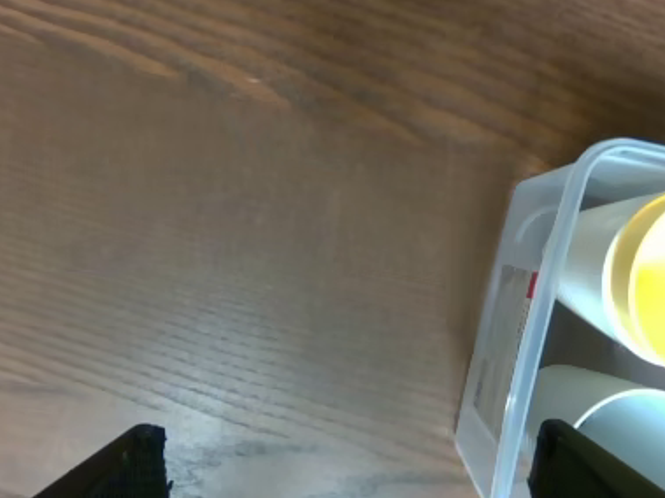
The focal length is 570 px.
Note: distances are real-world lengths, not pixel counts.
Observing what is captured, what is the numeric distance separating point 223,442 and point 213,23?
0.233 m

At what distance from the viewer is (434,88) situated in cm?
32.0

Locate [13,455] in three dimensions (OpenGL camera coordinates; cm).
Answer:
(-17.8, -11.5, -31.7)

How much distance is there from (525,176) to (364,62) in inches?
4.43

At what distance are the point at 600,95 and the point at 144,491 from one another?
0.327m

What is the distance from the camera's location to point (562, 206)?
23.3 centimetres

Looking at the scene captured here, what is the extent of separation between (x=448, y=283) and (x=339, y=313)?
0.212 ft

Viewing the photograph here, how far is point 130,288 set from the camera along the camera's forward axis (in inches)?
12.44

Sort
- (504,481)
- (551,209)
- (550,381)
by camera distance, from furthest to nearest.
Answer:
(550,381), (551,209), (504,481)

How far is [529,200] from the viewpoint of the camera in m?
0.302

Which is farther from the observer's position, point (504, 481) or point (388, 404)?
point (388, 404)

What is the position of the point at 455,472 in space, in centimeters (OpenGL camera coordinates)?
(7.2, -13.2, -33.4)

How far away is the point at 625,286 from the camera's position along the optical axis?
226 mm

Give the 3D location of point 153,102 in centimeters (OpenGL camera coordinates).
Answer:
(-9.7, 8.0, -31.1)

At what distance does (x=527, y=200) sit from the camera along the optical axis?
0.305m

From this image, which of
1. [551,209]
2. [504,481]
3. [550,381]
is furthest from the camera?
[550,381]

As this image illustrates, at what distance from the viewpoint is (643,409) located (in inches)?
10.63

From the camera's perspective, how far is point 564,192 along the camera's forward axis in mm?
237

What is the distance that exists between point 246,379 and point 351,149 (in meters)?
0.142

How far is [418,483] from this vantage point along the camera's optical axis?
33.2 cm

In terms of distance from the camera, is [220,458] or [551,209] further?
[220,458]

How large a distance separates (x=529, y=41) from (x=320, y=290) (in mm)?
185

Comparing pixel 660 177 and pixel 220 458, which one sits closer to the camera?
pixel 660 177
